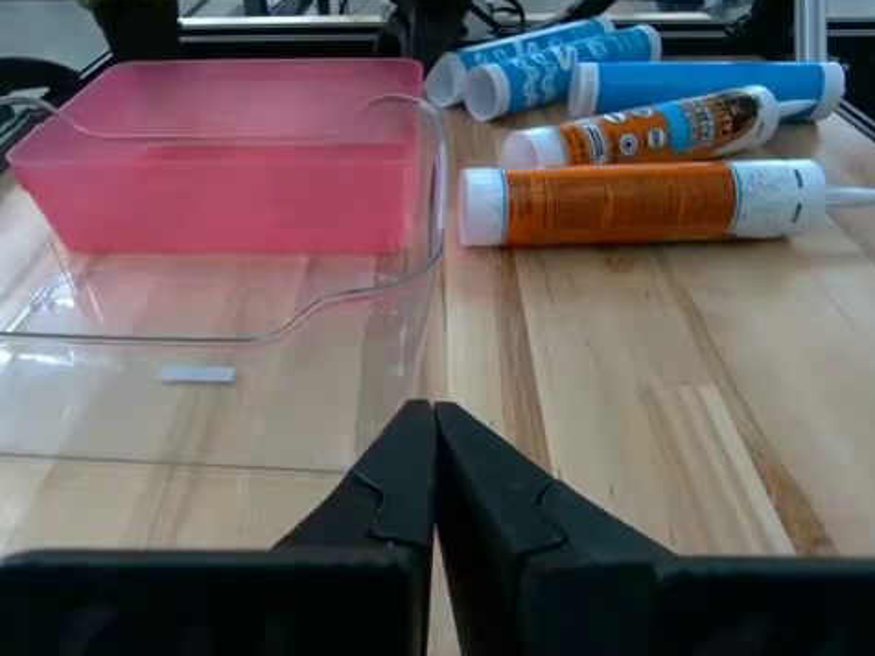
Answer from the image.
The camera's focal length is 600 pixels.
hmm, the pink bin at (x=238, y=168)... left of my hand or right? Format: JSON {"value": "left"}
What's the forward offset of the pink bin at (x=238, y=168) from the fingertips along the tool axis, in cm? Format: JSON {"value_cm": 26.9}
